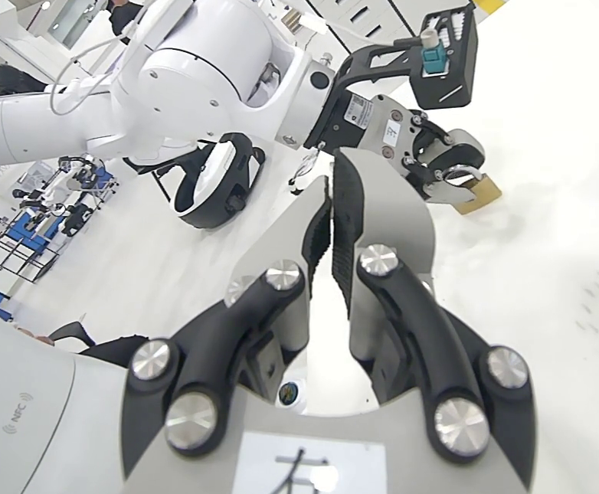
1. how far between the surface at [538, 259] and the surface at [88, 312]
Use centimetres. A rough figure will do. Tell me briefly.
The distance is about 409cm.
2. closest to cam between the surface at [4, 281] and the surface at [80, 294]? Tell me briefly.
Should be the surface at [80, 294].
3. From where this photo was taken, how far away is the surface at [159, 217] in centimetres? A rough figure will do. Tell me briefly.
Estimated at 391cm.
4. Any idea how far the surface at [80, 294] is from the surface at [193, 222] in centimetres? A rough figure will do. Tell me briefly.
Somewhere around 219cm.
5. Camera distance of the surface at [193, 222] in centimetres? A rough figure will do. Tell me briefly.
284cm from the camera.
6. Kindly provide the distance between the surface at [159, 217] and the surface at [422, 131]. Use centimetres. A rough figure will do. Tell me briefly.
Roughly 394cm in a straight line.
